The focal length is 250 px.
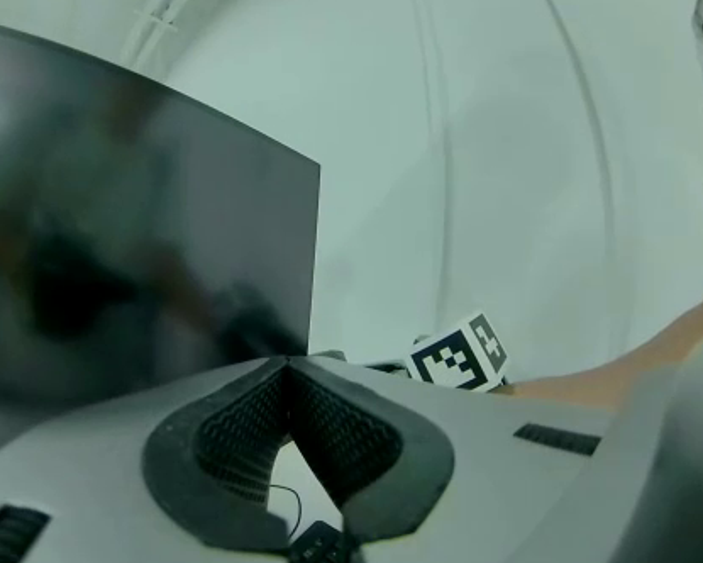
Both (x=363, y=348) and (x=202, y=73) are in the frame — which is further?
(x=202, y=73)

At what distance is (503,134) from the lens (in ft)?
1.351

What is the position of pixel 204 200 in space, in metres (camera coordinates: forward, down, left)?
(0.172, -0.062, 0.115)

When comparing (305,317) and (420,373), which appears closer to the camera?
(420,373)

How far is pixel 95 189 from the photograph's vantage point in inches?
3.92

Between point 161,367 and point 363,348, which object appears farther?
point 363,348

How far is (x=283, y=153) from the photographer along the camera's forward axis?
0.242 m

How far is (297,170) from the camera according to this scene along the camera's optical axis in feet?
0.866

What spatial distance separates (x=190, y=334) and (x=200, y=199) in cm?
11.1

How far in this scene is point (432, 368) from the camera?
0.780 feet

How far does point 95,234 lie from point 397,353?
1.653ft

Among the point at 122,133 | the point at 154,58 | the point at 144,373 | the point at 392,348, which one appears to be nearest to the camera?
the point at 122,133

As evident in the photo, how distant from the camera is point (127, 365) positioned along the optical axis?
0.136 m

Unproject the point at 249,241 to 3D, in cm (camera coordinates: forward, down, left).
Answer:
(22.0, -3.5, 9.3)

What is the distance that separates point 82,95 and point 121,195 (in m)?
0.074

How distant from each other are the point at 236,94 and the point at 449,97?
3.182 ft

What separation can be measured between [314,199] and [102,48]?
131.48 inches

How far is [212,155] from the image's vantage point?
0.559ft

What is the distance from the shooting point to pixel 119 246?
4.76 inches

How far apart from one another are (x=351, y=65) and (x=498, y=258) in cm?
63.1

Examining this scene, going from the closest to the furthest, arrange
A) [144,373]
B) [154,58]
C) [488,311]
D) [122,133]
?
[122,133], [144,373], [488,311], [154,58]

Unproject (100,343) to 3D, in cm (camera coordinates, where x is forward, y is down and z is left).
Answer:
(11.8, 5.0, 15.8)

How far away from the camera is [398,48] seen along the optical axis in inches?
19.71
